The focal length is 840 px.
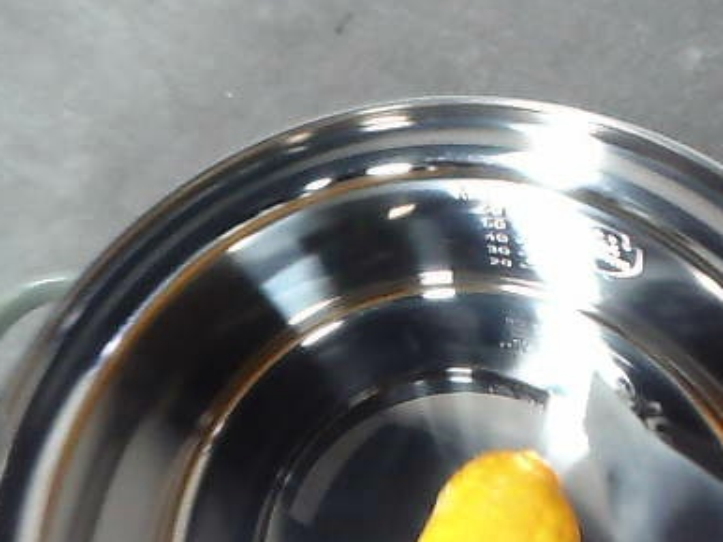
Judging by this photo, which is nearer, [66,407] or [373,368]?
[66,407]

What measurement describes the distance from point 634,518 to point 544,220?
5.42 inches

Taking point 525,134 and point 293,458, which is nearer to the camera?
point 525,134

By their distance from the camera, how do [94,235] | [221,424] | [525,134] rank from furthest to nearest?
[94,235] > [221,424] > [525,134]

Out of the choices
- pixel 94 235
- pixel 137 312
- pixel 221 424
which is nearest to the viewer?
pixel 137 312

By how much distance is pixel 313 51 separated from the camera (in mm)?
448

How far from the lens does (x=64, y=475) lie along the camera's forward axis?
0.241 metres

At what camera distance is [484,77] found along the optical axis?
41.3 cm

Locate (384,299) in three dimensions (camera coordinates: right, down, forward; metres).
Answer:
(0.008, 0.010, 0.295)

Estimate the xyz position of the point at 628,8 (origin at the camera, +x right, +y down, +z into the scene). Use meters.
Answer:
(0.127, -0.126, 0.412)

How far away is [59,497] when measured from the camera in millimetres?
239

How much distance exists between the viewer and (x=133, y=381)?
258 mm

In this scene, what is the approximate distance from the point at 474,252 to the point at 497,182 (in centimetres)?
3.5

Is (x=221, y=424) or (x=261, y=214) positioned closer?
(x=261, y=214)

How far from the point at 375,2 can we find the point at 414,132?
23.2 cm

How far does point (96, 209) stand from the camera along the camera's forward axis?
1.424 ft

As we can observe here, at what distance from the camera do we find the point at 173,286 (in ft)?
0.837

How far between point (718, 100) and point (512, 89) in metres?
0.088

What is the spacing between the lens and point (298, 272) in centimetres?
27.7

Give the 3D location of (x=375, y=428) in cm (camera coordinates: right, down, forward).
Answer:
(0.5, 5.7, 31.0)

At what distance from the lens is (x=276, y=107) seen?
0.436 meters

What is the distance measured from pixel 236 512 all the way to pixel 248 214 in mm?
108

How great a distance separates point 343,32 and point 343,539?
0.268m
